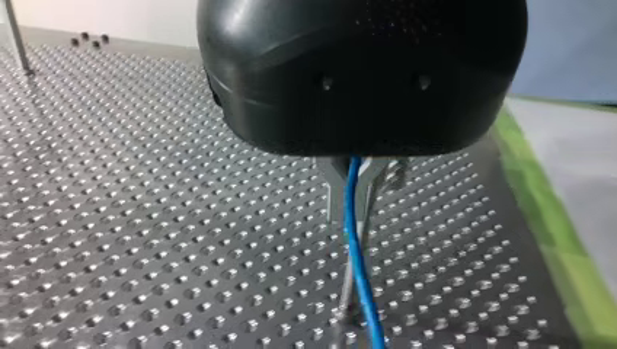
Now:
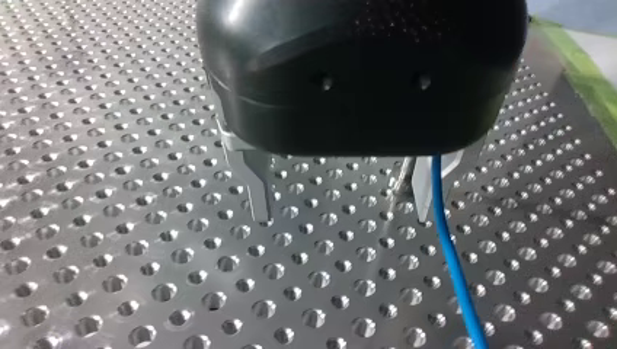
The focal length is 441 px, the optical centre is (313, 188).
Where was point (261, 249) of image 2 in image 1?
out of view
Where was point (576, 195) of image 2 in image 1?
[496, 311]
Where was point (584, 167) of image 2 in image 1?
[506, 276]
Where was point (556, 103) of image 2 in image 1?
[488, 199]
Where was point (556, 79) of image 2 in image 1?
[491, 168]
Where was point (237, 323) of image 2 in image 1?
out of view
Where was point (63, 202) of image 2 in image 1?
out of view
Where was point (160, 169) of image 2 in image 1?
[123, 320]
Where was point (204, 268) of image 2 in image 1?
out of view
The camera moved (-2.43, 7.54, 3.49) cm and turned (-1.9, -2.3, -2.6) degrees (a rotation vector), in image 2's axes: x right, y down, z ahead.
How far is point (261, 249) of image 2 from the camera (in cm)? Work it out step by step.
Match in image 1: out of view, so can't triangulate
Depth ≈ 20.2 cm
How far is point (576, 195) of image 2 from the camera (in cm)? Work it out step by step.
Match in image 1: (496, 311)
Lens distortion: small
Corrected for the turn = (496, 311) rotated by (1.9, 2.3, 2.6) degrees = (510, 306)
Parallax in y = 306 - 195 = 111 px
Pixels from centre = 306 - 188 = 118 px
Depth = (focal length * move down - pixels from centre * move ahead) / parallax = (441 * 7.54 - 118 * 3.49) / 111 = (3325.14 - 411.82) / 111 = 2913.32 / 111 = 26.2 cm
